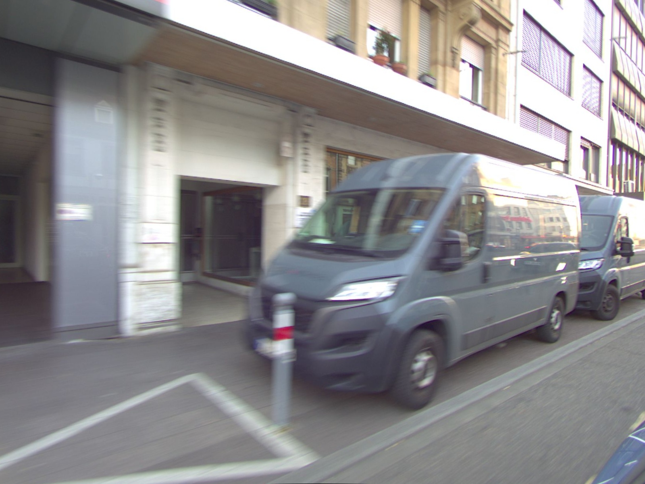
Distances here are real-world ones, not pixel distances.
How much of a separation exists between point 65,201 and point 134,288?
1.40m

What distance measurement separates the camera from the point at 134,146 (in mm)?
5640

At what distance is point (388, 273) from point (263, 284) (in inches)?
57.1

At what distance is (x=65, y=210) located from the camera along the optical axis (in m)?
4.94

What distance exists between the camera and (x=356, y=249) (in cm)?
396

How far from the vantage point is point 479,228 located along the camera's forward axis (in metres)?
4.39

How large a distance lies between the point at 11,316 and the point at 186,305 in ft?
8.59

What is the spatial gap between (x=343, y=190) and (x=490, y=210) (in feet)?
5.63

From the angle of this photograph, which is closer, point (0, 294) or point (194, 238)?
point (0, 294)

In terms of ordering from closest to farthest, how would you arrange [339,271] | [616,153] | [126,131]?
[339,271]
[126,131]
[616,153]

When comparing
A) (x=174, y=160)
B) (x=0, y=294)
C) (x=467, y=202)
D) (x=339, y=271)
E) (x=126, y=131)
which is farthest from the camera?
(x=0, y=294)

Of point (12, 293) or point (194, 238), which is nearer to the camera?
point (12, 293)

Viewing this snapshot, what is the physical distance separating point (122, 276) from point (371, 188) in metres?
3.61

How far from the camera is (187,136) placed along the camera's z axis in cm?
636

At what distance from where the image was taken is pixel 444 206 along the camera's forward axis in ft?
12.5

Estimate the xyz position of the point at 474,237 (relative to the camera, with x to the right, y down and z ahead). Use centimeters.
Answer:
(168, -5, 443)

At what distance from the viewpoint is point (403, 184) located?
435 centimetres

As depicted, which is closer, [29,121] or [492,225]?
[492,225]

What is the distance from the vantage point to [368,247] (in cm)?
382

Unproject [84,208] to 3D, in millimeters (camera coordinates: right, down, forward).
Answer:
(-3019, -407, 5074)

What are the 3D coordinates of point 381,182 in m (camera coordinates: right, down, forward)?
(0.67, -0.65, 4.56)

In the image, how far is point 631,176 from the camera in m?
23.3

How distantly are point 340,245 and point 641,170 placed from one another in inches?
1149
